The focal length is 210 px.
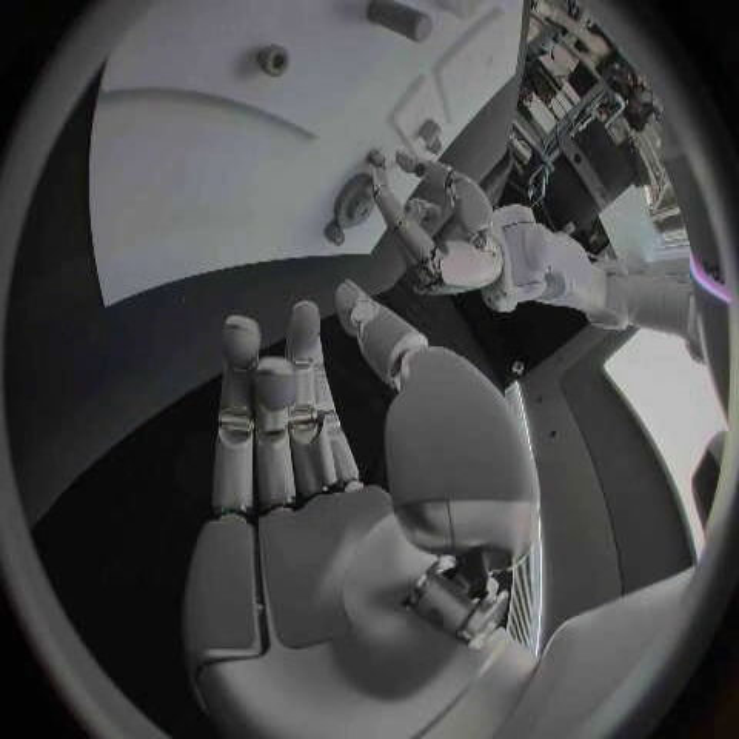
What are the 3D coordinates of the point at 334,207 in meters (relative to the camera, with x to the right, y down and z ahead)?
(-0.033, -0.147, 0.208)

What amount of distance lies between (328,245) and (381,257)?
23.3cm

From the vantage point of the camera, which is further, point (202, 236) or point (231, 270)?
point (231, 270)

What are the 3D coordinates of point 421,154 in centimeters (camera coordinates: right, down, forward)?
(8.0, -23.9, 22.6)

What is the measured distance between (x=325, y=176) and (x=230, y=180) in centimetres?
9.3

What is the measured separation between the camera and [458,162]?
1.056 feet

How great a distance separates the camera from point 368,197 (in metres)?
0.211

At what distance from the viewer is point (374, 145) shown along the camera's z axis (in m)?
0.167

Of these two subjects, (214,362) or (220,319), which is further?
(214,362)

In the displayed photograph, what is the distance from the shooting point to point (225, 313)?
207 millimetres

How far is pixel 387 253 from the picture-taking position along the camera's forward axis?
1.548 feet

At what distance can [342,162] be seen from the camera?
16.2cm

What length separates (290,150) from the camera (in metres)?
0.118

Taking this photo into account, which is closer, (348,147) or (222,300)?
(348,147)

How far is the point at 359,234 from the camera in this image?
11.86 inches

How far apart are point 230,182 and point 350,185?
0.130 metres

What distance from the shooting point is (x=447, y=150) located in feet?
0.853

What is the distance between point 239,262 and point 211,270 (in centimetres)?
2.9

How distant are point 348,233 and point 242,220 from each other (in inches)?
6.65

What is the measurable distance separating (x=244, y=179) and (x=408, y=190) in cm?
27.7

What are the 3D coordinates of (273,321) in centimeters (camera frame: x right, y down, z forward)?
(-14.5, -6.0, 31.1)

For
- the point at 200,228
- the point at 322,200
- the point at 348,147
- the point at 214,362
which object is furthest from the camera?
the point at 214,362

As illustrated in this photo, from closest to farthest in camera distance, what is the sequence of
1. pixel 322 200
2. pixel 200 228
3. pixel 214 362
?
pixel 200 228
pixel 322 200
pixel 214 362
